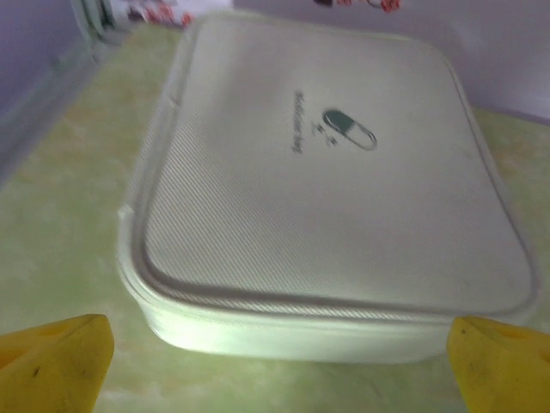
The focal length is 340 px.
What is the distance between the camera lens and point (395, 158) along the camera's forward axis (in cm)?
21.6

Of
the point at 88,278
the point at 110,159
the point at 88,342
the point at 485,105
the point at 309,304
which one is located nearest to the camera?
the point at 88,342

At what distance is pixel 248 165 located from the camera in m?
0.192

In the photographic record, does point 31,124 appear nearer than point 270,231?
No

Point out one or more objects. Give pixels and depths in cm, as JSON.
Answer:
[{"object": "pill logo", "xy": [349, 128], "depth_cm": 22.5}]

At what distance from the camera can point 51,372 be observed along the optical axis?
71 mm

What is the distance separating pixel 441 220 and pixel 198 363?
175 millimetres

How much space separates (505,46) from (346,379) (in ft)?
1.294

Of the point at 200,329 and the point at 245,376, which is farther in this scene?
the point at 245,376

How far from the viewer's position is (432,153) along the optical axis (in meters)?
0.224

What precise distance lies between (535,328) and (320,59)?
272mm

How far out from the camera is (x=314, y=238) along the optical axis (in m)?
0.173

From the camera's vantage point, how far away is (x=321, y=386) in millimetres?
221

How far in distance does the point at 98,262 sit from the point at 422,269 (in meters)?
0.216

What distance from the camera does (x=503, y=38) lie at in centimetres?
37.1

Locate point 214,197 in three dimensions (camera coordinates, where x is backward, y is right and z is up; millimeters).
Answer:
(-177, -32, 5)

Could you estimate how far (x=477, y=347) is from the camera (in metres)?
0.081

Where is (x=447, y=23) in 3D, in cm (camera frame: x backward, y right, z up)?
(-37.1, 19.1, 20.2)
